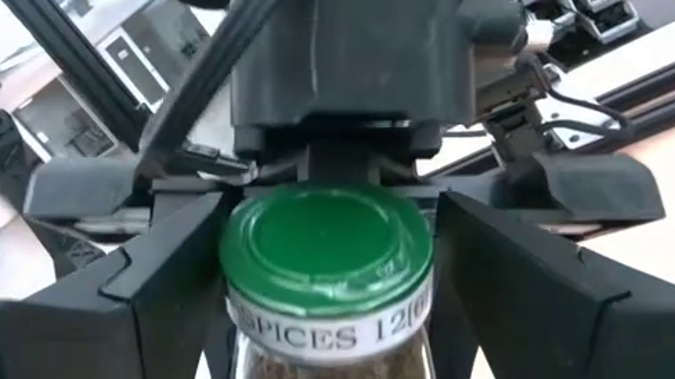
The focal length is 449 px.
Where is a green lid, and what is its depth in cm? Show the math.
Position in the image: (327, 247)
Endpoints: (220, 250), (432, 250)
Apparent size = 432 - 220 = 212 px
Physical size: about 4.3 cm
Distance from the camera = focal length * physical size / apparent size = 449 * 4.3 / 212 = 9.1 cm
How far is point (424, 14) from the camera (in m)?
0.083
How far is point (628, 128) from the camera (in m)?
0.422
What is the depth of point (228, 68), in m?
0.088
